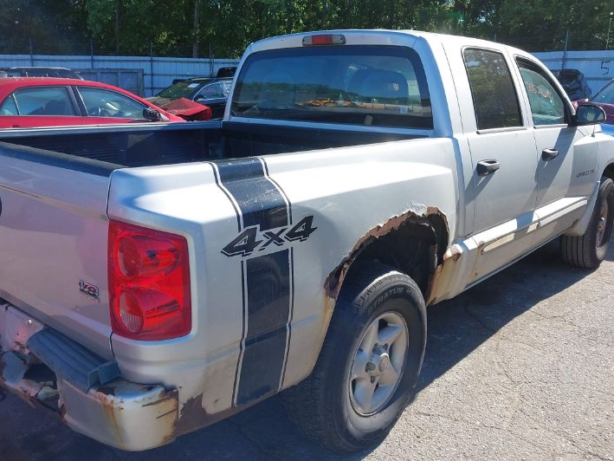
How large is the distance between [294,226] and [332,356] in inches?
26.4

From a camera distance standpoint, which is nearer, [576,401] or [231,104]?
[576,401]

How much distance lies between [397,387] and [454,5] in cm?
3105

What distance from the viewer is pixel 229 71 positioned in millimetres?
16152

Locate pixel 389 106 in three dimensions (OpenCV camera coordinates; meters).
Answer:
(0.49, -0.74, 3.46)

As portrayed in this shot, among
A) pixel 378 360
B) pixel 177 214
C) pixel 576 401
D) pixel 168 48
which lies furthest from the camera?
pixel 168 48

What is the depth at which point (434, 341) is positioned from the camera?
4061 millimetres

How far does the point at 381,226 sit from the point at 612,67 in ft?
64.7

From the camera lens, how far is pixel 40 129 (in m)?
3.32

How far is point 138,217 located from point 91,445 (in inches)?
63.1

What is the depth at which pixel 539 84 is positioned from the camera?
4.44 metres

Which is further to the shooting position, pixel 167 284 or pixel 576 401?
pixel 576 401

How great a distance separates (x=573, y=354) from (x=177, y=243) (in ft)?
10.3

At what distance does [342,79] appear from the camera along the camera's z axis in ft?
12.1

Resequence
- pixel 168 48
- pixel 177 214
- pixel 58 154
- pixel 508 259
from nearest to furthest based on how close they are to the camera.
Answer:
pixel 177 214 < pixel 58 154 < pixel 508 259 < pixel 168 48

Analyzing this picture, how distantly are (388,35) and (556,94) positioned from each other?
6.21 ft

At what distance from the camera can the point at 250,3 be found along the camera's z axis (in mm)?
23263

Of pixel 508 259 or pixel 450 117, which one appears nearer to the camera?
pixel 450 117

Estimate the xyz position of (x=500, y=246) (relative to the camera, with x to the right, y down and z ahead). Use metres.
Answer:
(1.24, 0.10, 3.76)

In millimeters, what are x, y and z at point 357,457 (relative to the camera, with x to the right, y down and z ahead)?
(240, 1091, 2823)

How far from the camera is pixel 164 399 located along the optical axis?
1872 mm

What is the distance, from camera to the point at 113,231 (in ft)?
6.05

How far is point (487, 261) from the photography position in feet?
12.0
